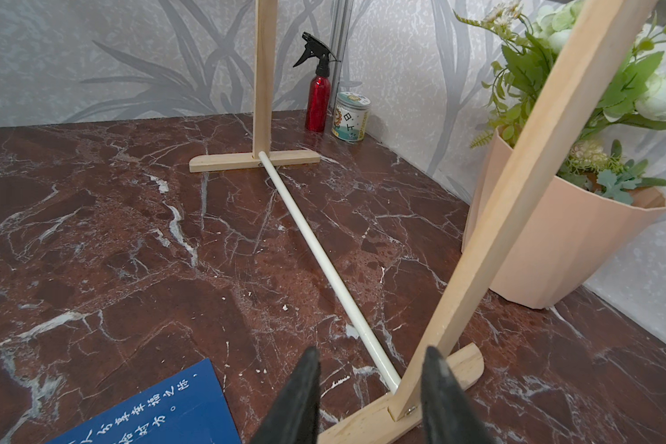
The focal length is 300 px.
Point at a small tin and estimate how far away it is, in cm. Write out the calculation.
Position in the image: (353, 105)
Edge pixels: (334, 114), (367, 120)
Size in pixels = sqrt((367 - 334)^2 + (120 - 114)^2) = 34 px
True size ≈ 7.7 cm
Depth = focal length * true size / size in pixels = 300 * 7.7 / 34 = 67.9 cm
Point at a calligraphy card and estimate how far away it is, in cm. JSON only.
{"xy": [176, 415], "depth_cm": 23.0}
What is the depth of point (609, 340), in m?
0.401
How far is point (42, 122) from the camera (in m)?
0.527
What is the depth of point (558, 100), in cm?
12.0
